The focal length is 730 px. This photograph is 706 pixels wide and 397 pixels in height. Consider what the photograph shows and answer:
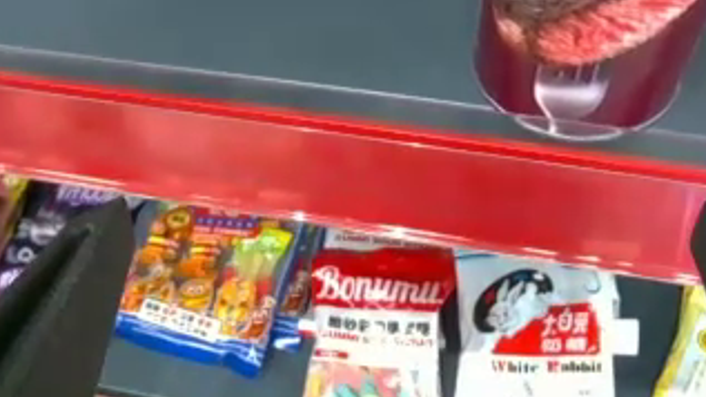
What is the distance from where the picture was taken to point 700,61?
0.812 feet

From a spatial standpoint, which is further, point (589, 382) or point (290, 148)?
point (589, 382)

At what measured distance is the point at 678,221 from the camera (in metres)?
0.224

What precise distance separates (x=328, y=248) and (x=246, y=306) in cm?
9.1

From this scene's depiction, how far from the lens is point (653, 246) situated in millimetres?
230

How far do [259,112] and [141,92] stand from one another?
4.3 centimetres

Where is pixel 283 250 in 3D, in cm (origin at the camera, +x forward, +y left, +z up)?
(66.4, 6.2, -4.9)

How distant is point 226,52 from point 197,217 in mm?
440

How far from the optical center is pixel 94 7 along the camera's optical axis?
279 mm

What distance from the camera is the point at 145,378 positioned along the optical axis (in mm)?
633

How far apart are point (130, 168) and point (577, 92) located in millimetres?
151

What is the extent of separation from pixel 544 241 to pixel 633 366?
43.0 cm

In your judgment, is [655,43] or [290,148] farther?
[290,148]

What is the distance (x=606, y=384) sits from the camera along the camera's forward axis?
0.583 m

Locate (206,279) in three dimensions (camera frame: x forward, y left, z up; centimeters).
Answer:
(65.0, 13.0, -7.4)

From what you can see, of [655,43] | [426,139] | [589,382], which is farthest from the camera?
[589,382]

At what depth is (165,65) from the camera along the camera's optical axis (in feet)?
0.848

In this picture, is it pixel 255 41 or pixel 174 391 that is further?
pixel 174 391

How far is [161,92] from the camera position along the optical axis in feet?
0.825

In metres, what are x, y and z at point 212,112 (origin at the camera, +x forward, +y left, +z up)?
(0.245, 0.046, 0.028)

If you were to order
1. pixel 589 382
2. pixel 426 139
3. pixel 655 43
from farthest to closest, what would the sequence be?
pixel 589 382 > pixel 426 139 > pixel 655 43

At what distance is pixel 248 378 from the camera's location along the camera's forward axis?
0.626 metres

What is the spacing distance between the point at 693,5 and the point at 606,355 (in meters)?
0.463
